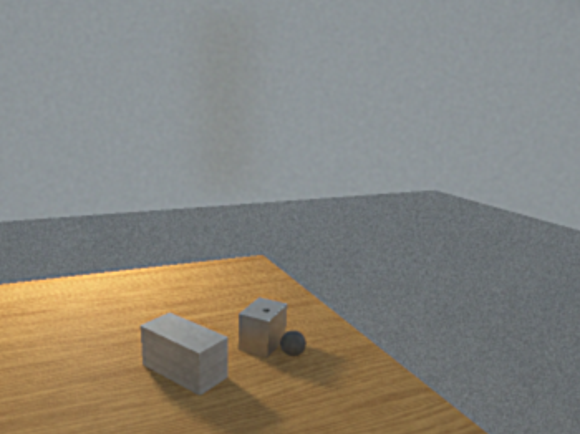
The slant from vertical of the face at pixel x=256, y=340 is 0 degrees.
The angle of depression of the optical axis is 15 degrees.
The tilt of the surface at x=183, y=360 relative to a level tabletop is 90 degrees.
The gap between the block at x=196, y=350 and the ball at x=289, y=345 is 10cm.
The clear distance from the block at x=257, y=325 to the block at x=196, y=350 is 7cm.
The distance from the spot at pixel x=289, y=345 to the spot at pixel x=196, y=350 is 16cm.
